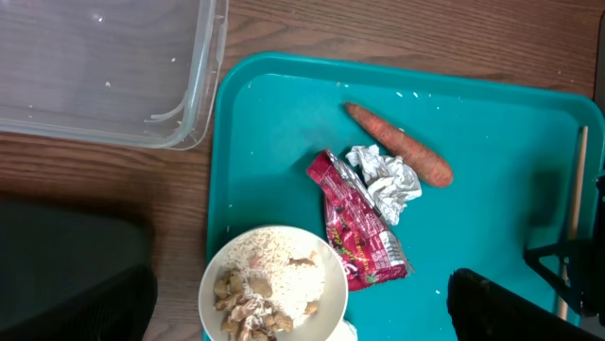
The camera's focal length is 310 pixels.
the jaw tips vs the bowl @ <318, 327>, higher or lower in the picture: higher
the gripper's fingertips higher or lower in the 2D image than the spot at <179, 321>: higher
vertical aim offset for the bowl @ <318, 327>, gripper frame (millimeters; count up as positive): -165
